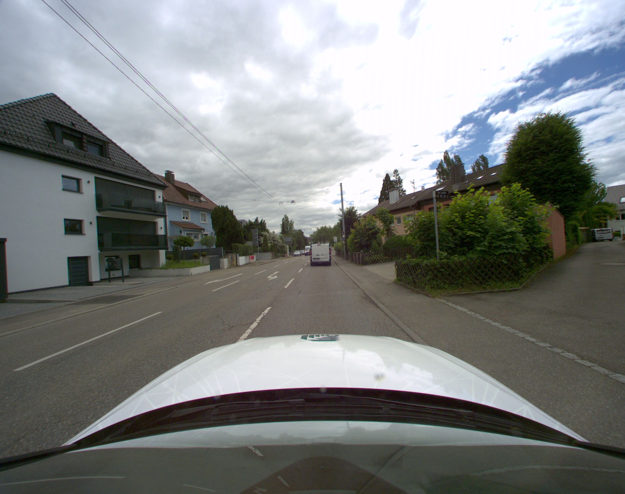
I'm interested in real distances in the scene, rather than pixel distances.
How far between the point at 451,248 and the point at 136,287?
46.3 feet

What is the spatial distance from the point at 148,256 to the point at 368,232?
1910cm

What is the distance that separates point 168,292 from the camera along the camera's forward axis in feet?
33.1

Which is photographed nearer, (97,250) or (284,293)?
(284,293)

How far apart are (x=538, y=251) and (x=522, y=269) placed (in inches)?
134

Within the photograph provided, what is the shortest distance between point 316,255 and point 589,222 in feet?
144

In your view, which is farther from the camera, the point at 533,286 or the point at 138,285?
the point at 138,285

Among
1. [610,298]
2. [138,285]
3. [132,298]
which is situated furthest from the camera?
[138,285]

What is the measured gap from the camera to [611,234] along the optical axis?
33.3m

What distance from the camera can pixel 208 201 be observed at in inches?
1378

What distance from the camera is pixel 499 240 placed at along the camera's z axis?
275 inches

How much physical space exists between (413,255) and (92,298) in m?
12.4

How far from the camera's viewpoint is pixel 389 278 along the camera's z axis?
1031 cm

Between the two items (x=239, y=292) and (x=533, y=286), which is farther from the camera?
(x=239, y=292)

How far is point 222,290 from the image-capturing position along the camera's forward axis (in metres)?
9.30

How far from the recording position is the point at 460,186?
1003 inches

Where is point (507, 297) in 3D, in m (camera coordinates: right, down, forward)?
(4.67, 1.24, 5.71)

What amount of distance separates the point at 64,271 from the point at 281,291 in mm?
14710

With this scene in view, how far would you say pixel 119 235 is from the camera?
17059mm

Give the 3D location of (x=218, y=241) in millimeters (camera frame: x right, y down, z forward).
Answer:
(-12319, -479, 29303)

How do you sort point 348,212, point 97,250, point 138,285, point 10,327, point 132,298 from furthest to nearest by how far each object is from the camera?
point 348,212, point 97,250, point 138,285, point 132,298, point 10,327

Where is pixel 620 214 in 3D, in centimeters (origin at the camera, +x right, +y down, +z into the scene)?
(4955, -503, 3820)

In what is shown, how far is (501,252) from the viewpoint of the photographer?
6.81 m
